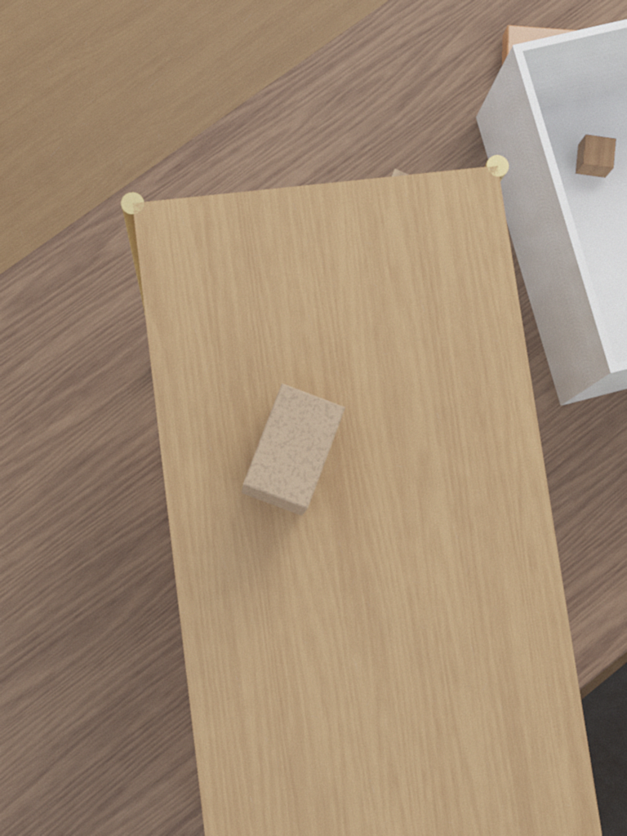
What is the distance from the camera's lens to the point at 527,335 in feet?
4.381

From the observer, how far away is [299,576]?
0.810 meters

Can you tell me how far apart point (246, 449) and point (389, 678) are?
6.24 inches

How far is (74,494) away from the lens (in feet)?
4.200

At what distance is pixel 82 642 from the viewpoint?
1.260 metres

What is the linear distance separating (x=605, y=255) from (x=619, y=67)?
0.180 meters

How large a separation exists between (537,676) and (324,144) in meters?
0.695

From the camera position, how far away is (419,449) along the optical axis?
827 mm

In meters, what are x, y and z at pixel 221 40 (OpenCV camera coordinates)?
(-0.149, -0.613, 2.227)

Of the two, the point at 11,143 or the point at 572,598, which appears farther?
the point at 11,143

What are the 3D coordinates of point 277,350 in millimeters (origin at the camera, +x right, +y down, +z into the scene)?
(-22, -41, 830)

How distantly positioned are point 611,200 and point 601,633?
424 millimetres

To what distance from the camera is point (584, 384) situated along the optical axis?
1.239 metres

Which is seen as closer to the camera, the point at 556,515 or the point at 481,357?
the point at 481,357

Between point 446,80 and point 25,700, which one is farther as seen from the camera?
point 446,80

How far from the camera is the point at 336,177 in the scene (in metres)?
1.346

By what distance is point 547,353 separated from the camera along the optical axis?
4.353ft
